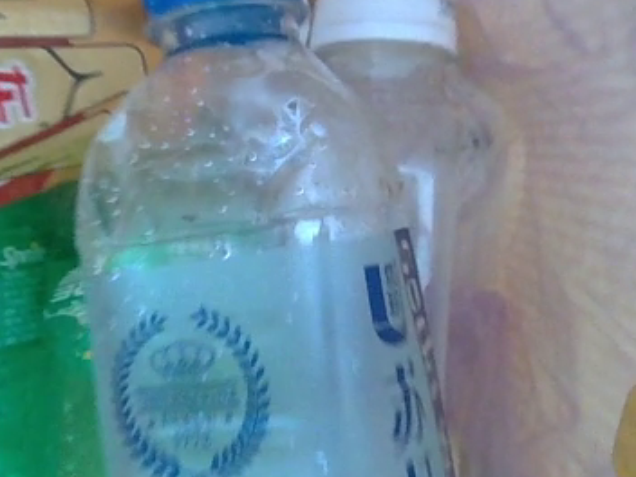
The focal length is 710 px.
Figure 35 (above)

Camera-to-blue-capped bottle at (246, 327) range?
That's 11.4 cm.
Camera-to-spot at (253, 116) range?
12.1 cm or so.
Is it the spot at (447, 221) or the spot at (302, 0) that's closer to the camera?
The spot at (302, 0), it seems.
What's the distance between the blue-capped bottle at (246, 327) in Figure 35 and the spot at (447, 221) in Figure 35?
approx 12.2 cm
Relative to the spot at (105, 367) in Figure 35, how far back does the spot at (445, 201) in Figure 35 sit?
Close to 9.6 cm.
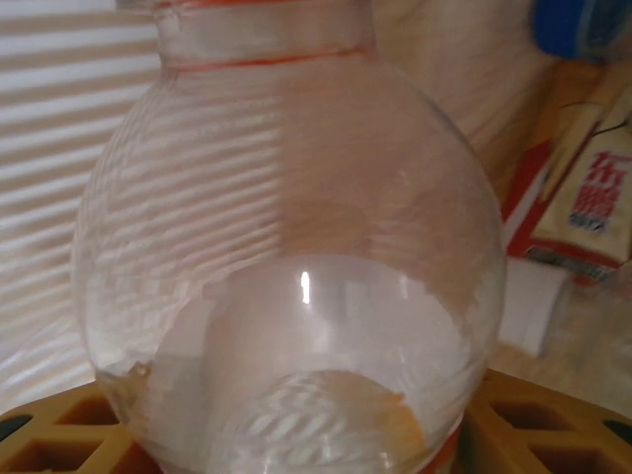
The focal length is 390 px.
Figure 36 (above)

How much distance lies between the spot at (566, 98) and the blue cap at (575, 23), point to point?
About 3.2 cm.
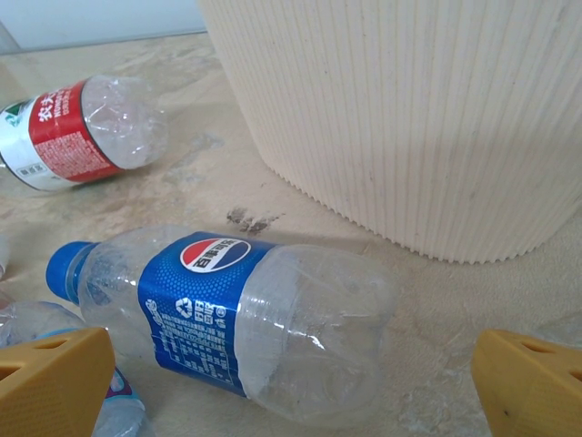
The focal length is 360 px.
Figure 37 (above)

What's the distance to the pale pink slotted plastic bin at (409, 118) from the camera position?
That's 11.9 cm.
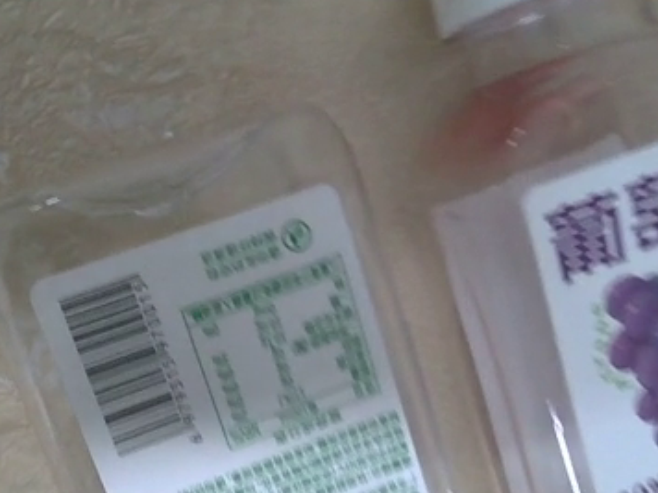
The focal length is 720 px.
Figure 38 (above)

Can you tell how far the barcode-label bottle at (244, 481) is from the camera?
About 11.8 cm.
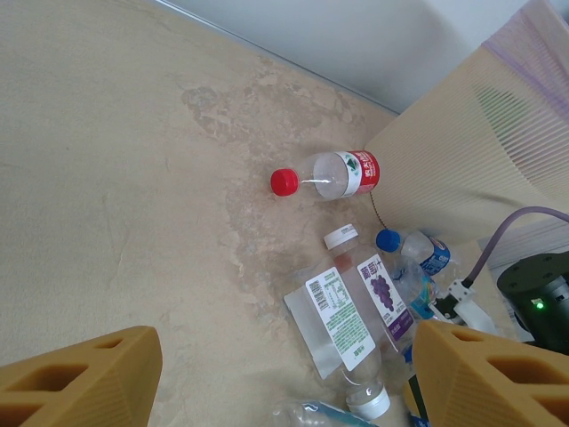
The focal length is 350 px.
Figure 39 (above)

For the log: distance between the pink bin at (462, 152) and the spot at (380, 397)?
They're about 30.9 cm apart.
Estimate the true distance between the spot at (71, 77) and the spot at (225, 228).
20.6 cm or so.
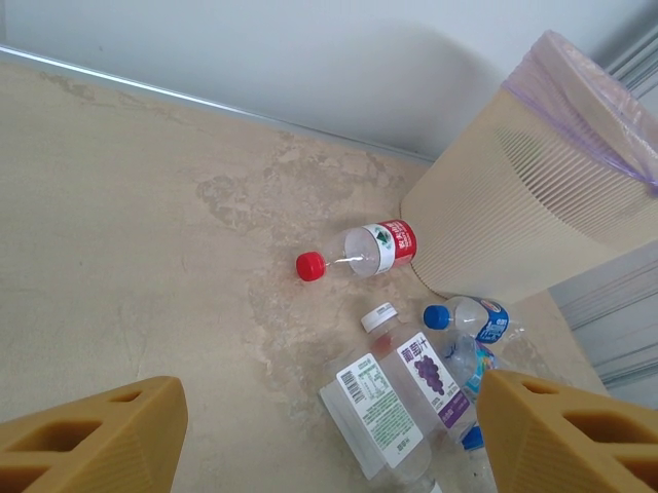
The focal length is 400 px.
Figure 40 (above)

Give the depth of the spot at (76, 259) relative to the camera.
Roughly 34.5 cm.
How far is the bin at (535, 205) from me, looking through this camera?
Its depth is about 44.2 cm.
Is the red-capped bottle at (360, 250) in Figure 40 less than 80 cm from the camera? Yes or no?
yes
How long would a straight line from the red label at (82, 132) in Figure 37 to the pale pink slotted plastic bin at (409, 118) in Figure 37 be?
They're about 18.6 cm apart.
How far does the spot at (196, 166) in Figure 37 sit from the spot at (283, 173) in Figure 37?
7.1 cm
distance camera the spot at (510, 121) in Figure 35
I'd estimate 22.1 cm.
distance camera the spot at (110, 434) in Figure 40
It's roughly 6.5 cm from the lens.
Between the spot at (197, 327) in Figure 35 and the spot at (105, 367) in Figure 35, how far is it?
About 2.1 cm, straight-line.
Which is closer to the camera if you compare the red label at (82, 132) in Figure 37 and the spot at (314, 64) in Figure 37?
The closer one is the spot at (314, 64) in Figure 37.
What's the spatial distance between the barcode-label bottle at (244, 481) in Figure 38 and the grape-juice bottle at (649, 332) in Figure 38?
8.0 cm or so.
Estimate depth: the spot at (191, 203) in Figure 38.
It's about 11.8 cm away.
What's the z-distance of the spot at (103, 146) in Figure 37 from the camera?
Estimated at 21.6 cm.
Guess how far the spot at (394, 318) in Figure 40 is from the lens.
Depth: 45.0 cm.
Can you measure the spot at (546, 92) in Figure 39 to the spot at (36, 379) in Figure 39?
Approximately 47.4 cm.
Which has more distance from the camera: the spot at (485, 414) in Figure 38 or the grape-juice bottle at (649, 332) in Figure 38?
Probably the spot at (485, 414) in Figure 38.
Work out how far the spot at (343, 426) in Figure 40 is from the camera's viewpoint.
That's 36.8 cm.
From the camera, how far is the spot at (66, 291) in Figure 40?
I'd say 32.6 cm.
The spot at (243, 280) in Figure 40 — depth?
42.1 cm from the camera.
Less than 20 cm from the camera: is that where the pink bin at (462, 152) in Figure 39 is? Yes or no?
no
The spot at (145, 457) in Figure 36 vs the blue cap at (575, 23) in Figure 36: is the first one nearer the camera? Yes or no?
yes
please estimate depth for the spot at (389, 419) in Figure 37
Somewhere near 13.7 cm.
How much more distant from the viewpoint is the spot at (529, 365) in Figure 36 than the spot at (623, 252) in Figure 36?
2.5 cm farther.
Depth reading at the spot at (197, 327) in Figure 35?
Around 11.6 cm.
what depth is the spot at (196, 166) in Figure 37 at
It's roughly 25.8 cm from the lens.
